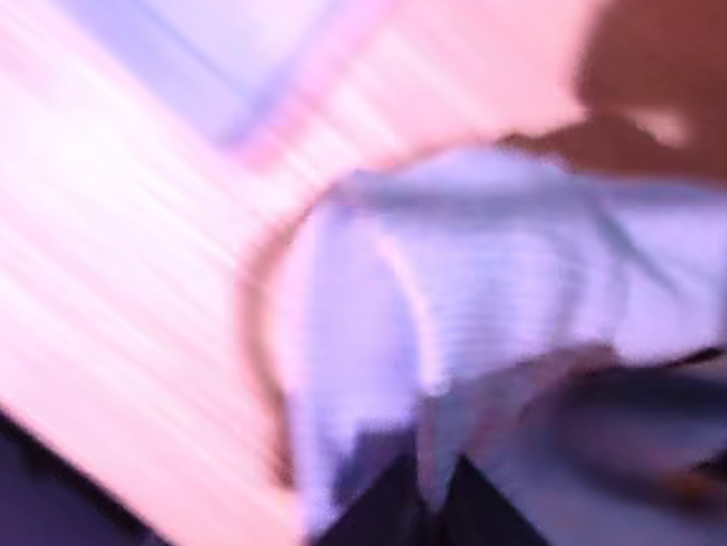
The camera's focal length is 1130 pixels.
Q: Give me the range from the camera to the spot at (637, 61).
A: 21.2 centimetres
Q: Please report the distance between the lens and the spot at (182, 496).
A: 23.3 centimetres
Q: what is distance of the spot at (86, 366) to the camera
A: 23.0 centimetres
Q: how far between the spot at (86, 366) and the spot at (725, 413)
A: 12.3 centimetres
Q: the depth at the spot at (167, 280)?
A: 22.5 centimetres
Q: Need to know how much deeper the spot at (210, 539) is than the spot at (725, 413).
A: 3.6 centimetres
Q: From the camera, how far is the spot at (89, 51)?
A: 21.8 centimetres
